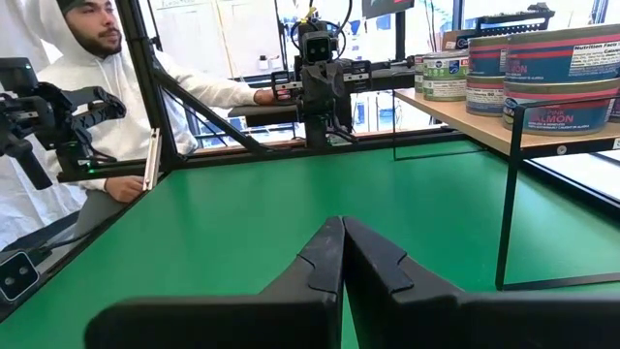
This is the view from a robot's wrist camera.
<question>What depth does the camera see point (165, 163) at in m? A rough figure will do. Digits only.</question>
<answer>0.80</answer>
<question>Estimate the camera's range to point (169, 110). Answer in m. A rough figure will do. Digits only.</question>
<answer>0.80</answer>
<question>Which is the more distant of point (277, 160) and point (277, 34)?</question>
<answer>point (277, 34)</answer>
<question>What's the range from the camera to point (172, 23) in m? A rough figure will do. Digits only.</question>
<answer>2.83</answer>
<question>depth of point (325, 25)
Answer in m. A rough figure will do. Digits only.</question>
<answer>0.58</answer>
